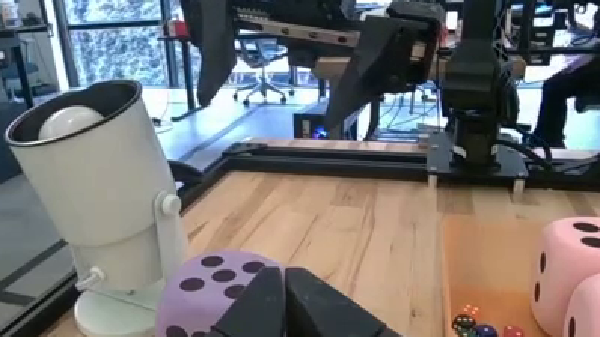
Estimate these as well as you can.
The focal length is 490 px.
What's the end-to-end length of the white lamp @ 83,142?
a: 32.8 cm b: 21.1 cm c: 13.5 cm d: 8.7 cm
b: 21.1 cm
I'm curious how wide the white lamp @ 83,142 is.
a: 5.8 cm b: 9.3 cm c: 14.9 cm d: 24.0 cm
b: 9.3 cm
Depth of the white lamp @ 83,142 from the viewer?
a: 62.1 cm b: 9.3 cm c: 17.4 cm d: 32.9 cm
d: 32.9 cm
From where this photo was taken, how far away is the purple die @ 211,279?
a: 16.3 cm b: 33.8 cm
b: 33.8 cm
